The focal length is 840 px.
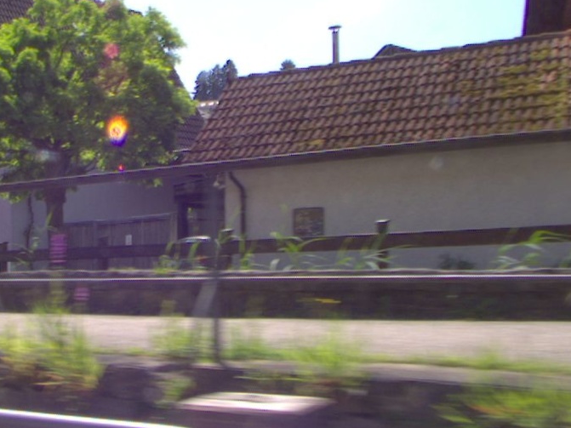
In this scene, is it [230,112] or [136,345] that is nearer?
[136,345]

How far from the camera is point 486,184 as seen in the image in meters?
13.5

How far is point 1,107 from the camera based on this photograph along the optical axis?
1324cm

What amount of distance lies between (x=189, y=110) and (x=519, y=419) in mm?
14338

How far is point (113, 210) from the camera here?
2488 cm

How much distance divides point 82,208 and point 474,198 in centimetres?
1353

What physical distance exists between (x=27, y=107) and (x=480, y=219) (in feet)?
25.2

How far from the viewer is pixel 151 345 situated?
481 centimetres

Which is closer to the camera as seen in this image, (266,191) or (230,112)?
(266,191)

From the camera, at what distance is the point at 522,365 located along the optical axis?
3786mm

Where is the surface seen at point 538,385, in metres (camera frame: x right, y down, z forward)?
(0.94, 0.63, 3.38)

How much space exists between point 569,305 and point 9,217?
18329 mm

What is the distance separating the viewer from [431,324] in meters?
6.23

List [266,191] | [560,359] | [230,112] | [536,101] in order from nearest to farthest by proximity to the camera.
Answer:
[560,359], [536,101], [266,191], [230,112]

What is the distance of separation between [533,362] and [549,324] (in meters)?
2.48

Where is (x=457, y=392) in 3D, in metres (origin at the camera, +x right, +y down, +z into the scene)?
(0.66, 0.69, 3.46)

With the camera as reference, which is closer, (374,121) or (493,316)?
(493,316)

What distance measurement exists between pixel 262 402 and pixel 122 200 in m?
22.0

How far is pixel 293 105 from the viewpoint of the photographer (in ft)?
50.2

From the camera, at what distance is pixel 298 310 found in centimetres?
702

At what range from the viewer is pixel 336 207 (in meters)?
14.2

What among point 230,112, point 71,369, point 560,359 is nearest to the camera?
point 560,359

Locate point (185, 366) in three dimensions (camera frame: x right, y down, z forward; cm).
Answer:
(-51, 74, 417)
